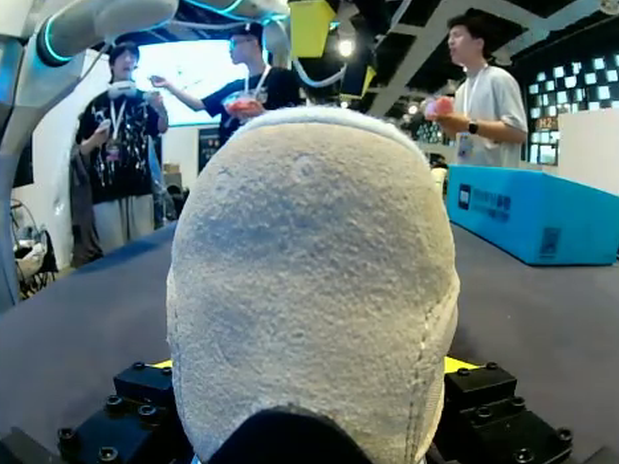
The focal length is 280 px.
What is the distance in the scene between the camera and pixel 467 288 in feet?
0.861

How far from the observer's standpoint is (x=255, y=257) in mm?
52

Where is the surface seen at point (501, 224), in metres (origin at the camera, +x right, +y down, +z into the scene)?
(0.333, -0.018, 0.402)

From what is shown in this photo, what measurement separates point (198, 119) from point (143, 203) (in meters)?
0.714

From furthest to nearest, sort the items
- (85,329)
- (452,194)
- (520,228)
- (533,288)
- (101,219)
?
(101,219) > (452,194) > (520,228) > (533,288) > (85,329)

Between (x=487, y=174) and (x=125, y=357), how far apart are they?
593mm

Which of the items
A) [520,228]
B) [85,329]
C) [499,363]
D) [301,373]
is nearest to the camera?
[301,373]

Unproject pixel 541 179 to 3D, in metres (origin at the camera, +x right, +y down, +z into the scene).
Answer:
(0.332, -0.082, 0.294)

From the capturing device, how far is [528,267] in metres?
0.315

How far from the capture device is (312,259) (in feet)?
0.164

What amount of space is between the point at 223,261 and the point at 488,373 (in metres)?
0.087

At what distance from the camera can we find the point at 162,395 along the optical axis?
0.209 feet

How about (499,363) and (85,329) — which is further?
(85,329)

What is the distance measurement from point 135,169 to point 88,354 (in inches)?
57.23

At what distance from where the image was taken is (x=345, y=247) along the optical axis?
0.050 m

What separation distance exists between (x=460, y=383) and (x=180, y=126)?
2050mm

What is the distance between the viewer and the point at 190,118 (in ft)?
5.561

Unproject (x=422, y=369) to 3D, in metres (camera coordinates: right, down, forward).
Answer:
(0.022, 0.027, 0.047)

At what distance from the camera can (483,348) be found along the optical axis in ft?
0.528

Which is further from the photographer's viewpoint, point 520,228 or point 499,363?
point 520,228

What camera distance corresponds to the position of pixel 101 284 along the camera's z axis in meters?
0.246

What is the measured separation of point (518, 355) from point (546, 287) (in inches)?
7.10

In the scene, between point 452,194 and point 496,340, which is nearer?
point 496,340
